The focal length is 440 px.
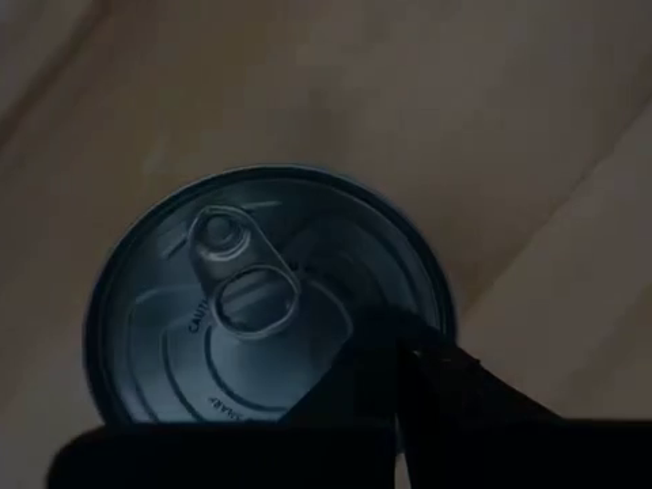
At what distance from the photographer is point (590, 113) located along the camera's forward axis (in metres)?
0.12

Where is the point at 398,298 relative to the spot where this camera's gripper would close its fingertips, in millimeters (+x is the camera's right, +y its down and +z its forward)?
(2, -5, 12)

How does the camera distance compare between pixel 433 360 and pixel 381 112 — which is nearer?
pixel 433 360

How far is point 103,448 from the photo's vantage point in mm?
37

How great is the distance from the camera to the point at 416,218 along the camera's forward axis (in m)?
0.13

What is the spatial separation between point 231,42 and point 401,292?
0.08 metres

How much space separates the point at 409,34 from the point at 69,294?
0.385 feet

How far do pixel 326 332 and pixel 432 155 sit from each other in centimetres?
5.8

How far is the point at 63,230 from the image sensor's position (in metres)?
0.12

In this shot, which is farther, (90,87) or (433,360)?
(90,87)

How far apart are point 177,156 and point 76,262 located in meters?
0.04

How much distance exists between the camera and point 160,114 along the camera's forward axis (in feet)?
0.39

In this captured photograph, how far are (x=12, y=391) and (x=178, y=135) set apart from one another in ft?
0.29

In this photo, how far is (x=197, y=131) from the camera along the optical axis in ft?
0.39

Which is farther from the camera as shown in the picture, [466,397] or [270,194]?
[270,194]

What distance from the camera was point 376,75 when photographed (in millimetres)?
118

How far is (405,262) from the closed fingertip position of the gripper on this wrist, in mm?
20

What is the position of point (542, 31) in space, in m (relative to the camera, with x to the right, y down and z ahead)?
(0.060, -0.059, 0.117)

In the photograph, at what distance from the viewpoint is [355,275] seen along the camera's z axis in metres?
0.12

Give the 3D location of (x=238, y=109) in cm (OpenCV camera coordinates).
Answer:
(-2.3, -3.6, 11.9)

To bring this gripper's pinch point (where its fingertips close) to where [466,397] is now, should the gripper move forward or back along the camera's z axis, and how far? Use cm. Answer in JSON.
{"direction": "back", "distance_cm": 4.8}

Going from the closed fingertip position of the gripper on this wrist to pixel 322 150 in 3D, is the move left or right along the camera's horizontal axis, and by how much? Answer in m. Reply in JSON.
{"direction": "left", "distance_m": 0.019}

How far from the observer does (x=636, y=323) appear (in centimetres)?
13.8

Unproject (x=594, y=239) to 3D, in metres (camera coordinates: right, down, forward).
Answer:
(0.084, -0.001, 0.131)

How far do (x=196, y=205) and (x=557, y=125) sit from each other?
0.340 ft
